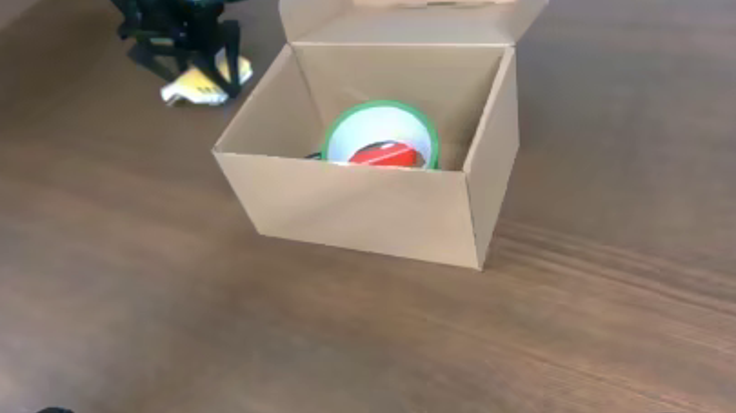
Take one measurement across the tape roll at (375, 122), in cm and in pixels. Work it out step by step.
Real size ≈ 8.5 cm
Edges: (329, 128), (436, 136)
Size in the image = √((436 − 329)² + (136 − 128)²) = 107 px
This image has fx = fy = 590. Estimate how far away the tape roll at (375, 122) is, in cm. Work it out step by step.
Distance = focal length × real size ÷ size in the image = 590 × 8.5 ÷ 107 = 46.9 cm
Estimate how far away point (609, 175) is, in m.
0.458
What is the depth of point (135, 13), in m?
0.575
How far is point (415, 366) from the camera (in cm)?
39.1
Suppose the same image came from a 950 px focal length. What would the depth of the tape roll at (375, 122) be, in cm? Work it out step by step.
Distance = focal length × real size ÷ size in the image = 950 × 8.5 ÷ 107 = 75.5 cm
